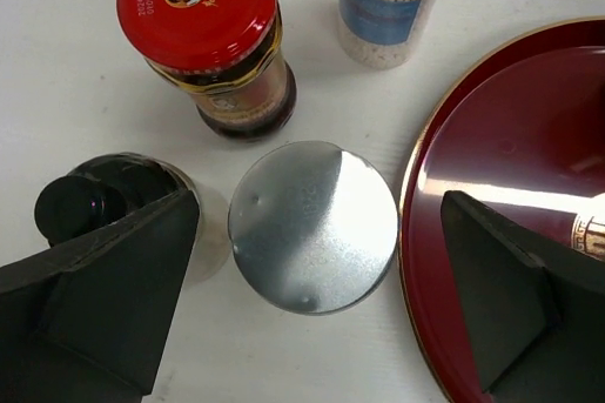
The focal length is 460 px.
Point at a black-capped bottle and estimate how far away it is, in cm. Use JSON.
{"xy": [87, 205], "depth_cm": 16.4}
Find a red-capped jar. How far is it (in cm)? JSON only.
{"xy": [199, 27], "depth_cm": 18.4}
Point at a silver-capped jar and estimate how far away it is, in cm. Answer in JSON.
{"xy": [313, 227], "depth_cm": 15.3}
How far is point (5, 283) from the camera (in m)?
0.075
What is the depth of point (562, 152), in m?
0.307
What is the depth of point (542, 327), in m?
0.079
